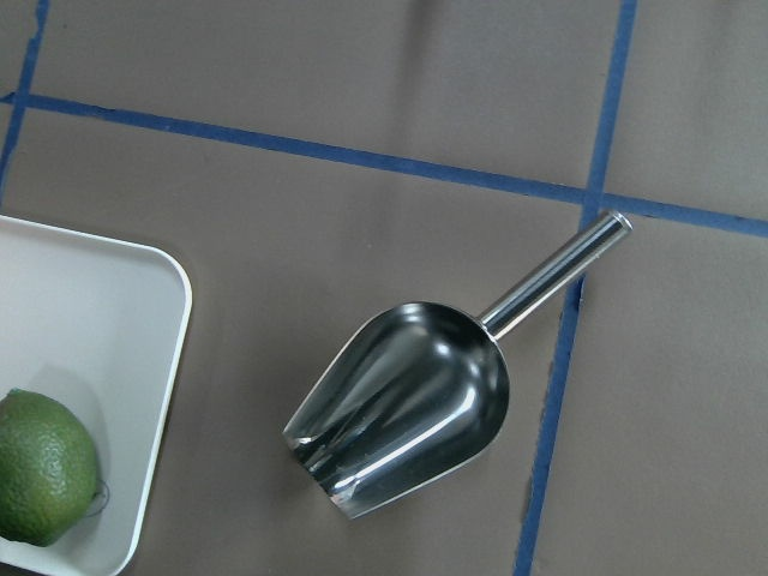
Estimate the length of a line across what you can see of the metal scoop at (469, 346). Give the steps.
True size ≈ 23.8 cm
Edge pixels: (314, 479), (623, 216)
Size in pixels = √((623 − 314)² + (479 − 216)²) = 406 px
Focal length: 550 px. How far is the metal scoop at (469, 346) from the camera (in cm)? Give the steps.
Distance from the camera = focal length × true size ÷ size in pixels = 550 × 23.8 ÷ 406 = 32.2 cm
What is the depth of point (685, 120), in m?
0.35
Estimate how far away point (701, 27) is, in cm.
35.3
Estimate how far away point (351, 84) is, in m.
0.37
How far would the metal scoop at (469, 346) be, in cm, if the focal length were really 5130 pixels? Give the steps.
Distance from the camera = focal length × true size ÷ size in pixels = 5130 × 23.8 ÷ 406 = 300.7 cm
